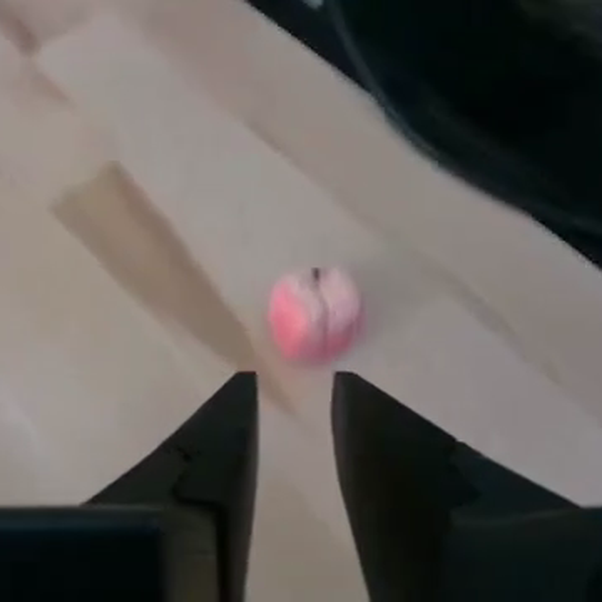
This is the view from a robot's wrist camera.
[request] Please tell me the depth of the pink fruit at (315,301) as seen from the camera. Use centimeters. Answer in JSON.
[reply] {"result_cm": 17.3}
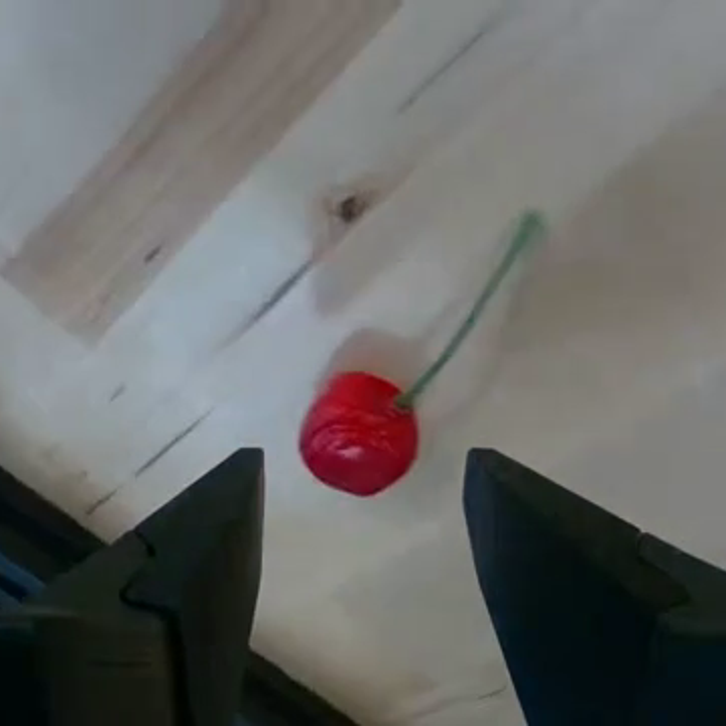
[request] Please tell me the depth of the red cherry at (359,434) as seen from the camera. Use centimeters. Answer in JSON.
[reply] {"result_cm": 12.3}
